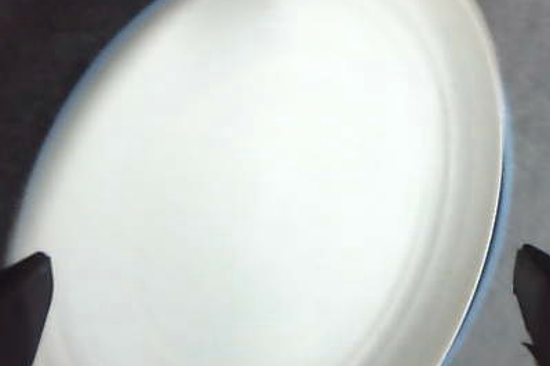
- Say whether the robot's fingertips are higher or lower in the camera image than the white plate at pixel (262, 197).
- Lower
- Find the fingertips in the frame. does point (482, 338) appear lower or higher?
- Lower
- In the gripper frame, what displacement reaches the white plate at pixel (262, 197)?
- 0.4 inches left, 1.5 inches down, 3.9 inches forward
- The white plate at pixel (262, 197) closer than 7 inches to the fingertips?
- Yep
